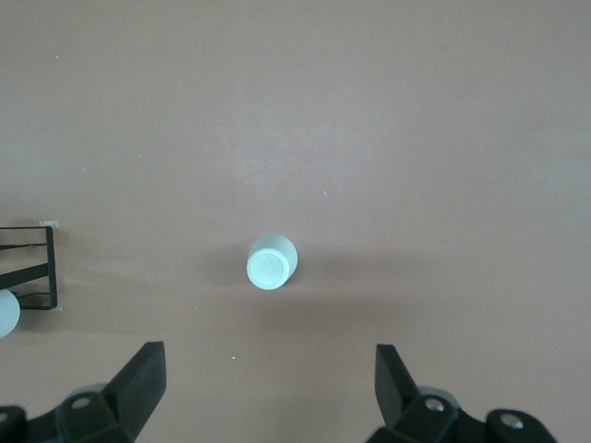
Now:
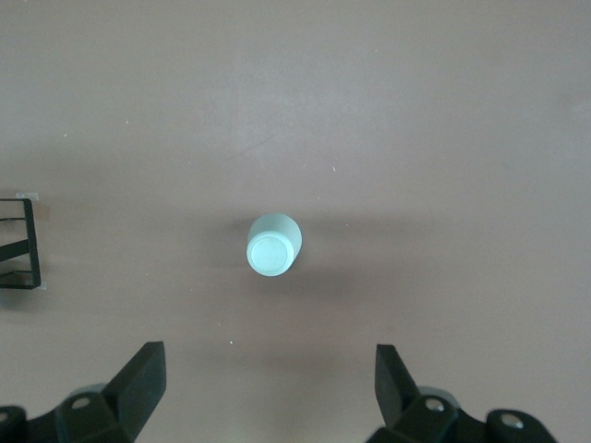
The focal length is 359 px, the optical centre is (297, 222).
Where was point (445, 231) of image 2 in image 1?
[429, 247]
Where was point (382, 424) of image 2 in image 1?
on the gripper
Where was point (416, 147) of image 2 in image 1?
[397, 171]
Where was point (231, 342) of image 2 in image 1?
[233, 358]
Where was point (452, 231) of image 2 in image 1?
[435, 246]
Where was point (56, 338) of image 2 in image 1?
[69, 357]
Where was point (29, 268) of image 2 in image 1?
[47, 290]
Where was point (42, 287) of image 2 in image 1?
[59, 308]
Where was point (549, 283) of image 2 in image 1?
[530, 294]
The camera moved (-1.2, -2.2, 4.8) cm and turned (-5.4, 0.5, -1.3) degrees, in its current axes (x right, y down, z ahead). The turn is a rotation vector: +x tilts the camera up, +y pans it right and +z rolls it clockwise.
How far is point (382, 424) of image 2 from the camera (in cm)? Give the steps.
Match in image 1: it moves with the camera, so can't triangulate
Depth ≈ 55.8 cm
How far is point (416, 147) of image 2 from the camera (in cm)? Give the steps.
Match in image 1: (397, 171)
Lens distortion: small
With the camera's turn undone = (397, 171) rotated by (5.4, -0.5, 1.3) degrees = (397, 138)
Disparity in x = 397 - 416 = -19 px
Pixels from centre = 397 - 297 = 100 px
Depth = (focal length * move right - pixels from centre * move ahead) / disparity = (359 * (-1.2) - 100 * 4.8) / (-19) = (-430.8 - 480) / (-19) = -910.8 / (-19) = 47.9 cm
